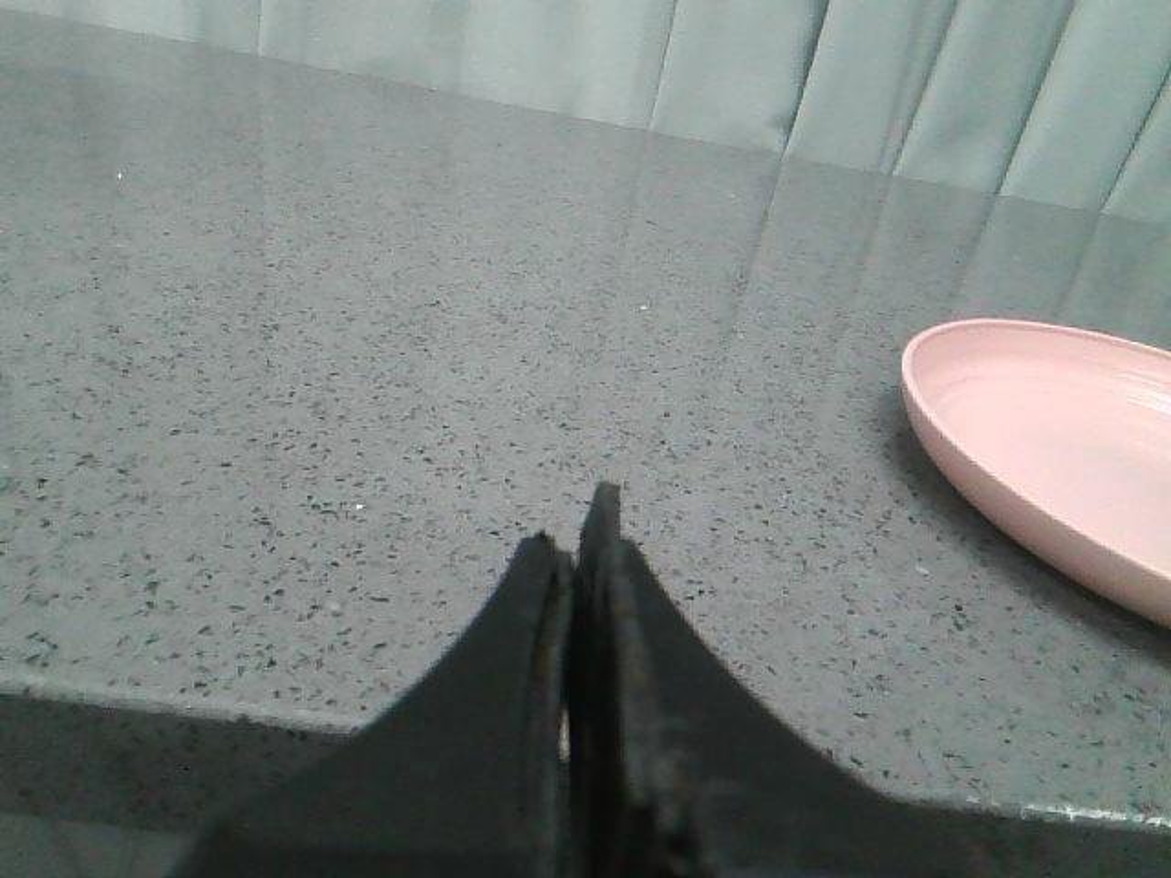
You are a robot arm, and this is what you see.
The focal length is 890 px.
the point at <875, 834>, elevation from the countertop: 3.9 inches
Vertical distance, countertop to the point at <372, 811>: 3.7 inches
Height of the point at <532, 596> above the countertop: 3.1 inches
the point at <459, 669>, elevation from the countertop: 3.3 inches
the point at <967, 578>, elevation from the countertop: 0.0 inches
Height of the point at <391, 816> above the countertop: 3.7 inches
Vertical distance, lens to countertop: 5.8 inches
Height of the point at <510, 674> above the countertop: 3.4 inches
